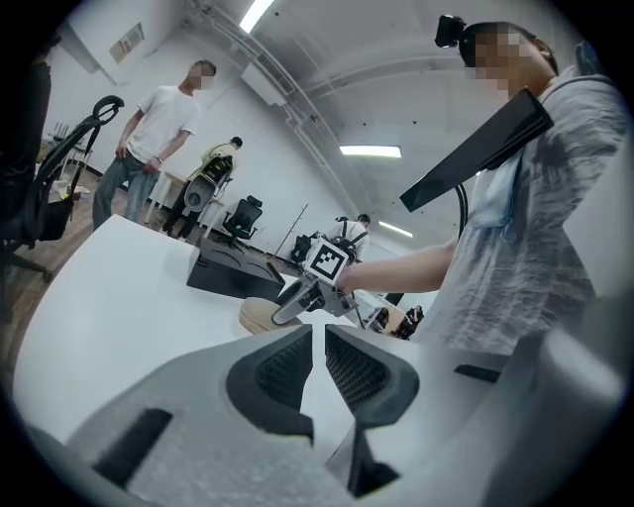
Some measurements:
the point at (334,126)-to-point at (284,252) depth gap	1.3 m
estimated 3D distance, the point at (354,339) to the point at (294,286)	0.3 m
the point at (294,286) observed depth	0.3 m
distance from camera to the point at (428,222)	3.9 m
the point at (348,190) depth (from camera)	4.2 m
